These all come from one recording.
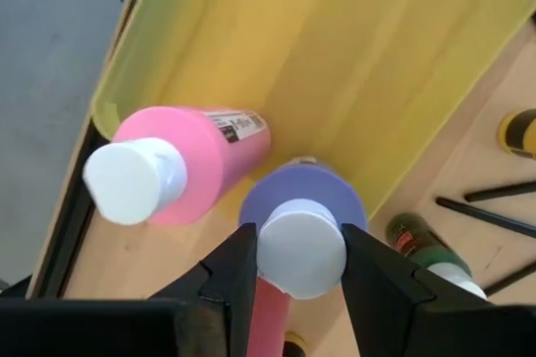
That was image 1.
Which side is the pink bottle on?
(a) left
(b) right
(a) left
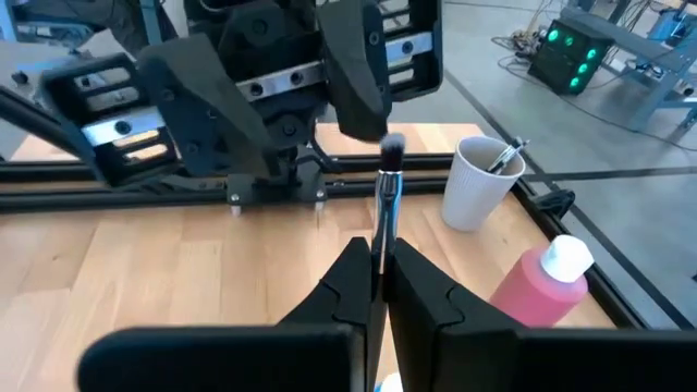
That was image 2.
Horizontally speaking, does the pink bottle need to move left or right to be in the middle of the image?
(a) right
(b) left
(b) left
